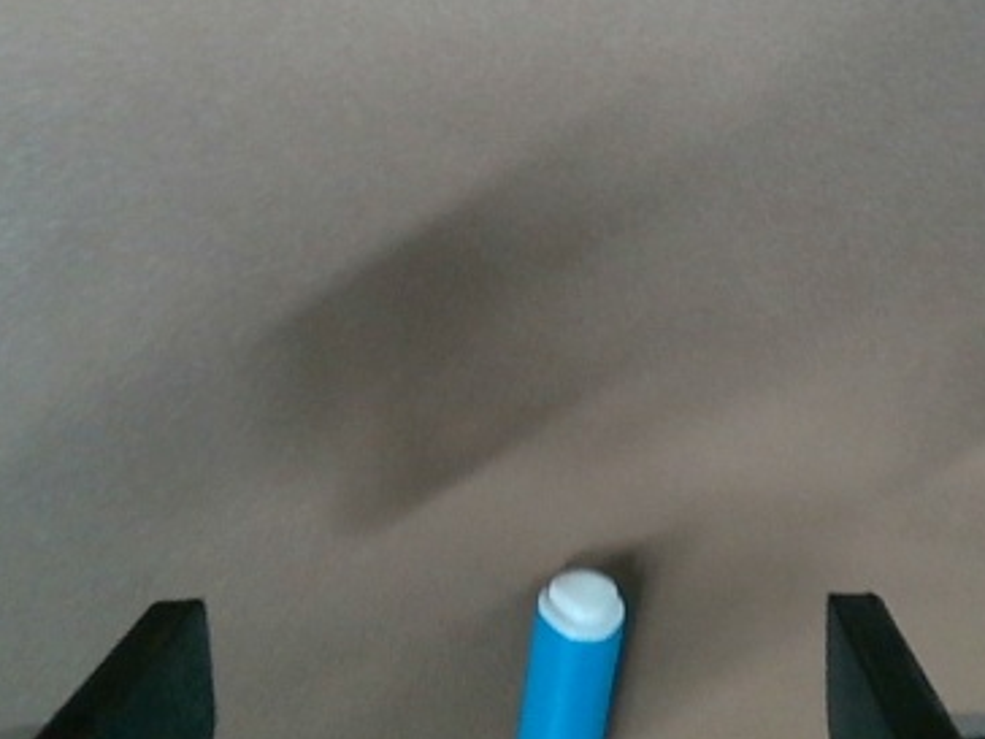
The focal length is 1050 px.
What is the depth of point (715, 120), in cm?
16.8
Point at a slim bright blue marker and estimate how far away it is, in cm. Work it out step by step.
Pixel: (577, 623)
Opposite edges: (522, 721), (604, 734)
Size in the image = sqrt((604 - 522)^2 + (734 - 721)^2) = 83 px
Actual size: about 1.5 cm
Distance = focal length * actual size / size in the image = 1050 * 1.5 / 83 = 19.0 cm
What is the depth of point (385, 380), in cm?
17.4
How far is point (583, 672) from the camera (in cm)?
17.9
